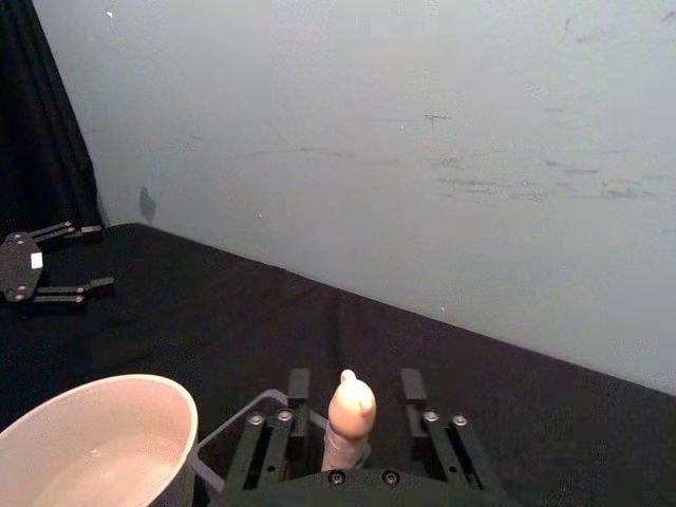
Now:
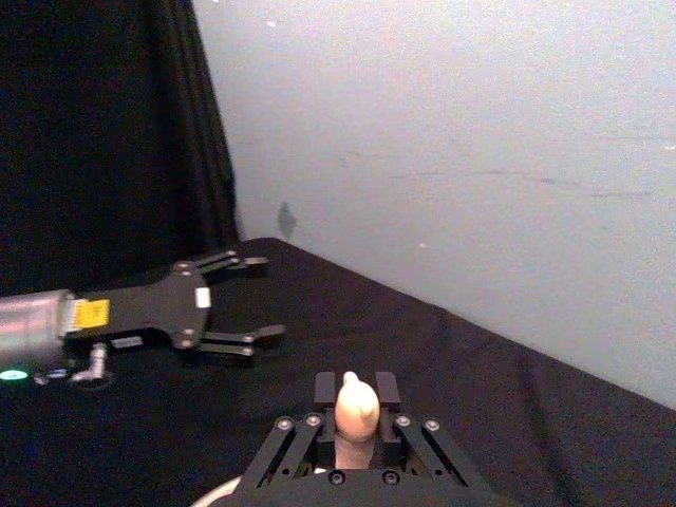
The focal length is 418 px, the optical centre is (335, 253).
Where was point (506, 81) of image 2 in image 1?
[299, 74]
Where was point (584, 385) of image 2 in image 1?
[375, 311]
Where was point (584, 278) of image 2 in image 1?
[370, 229]
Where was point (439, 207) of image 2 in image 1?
[268, 181]
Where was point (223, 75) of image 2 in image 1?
[67, 60]
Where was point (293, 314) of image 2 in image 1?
[147, 286]
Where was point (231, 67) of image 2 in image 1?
[75, 52]
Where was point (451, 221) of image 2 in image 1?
[278, 192]
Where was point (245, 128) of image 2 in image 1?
[97, 115]
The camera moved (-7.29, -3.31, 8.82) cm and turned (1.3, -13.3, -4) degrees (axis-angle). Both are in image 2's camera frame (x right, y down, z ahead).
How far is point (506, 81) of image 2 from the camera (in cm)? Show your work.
In image 1: (299, 74)
Lens distortion: small
Without the rotation = (299, 74) rotated by (-1.3, 13.3, 4) degrees = (409, 85)
Disparity in x = 409 - 506 = -97 px
Pixels from centre = 409 - 335 = 74 px
Depth = (focal length * move right - pixels from centre * move ahead) / disparity = (418 * (-7.29) - 74 * 8.82) / (-97) = (-3047.22 - 652.68) / (-97) = -3699.9 / (-97) = 38.1 cm
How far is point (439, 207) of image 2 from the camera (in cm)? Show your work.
In image 1: (268, 181)
Lens distortion: small
Without the rotation = (268, 181) rotated by (-1.3, 13.3, 4) degrees = (370, 190)
Disparity in x = 370 - 439 = -69 px
Pixels from centre = 370 - 335 = 35 px
Depth = (focal length * move right - pixels from centre * move ahead) / disparity = (418 * (-7.29) - 35 * 8.82) / (-69) = (-3047.22 - 308.7) / (-69) = -3355.92 / (-69) = 48.6 cm
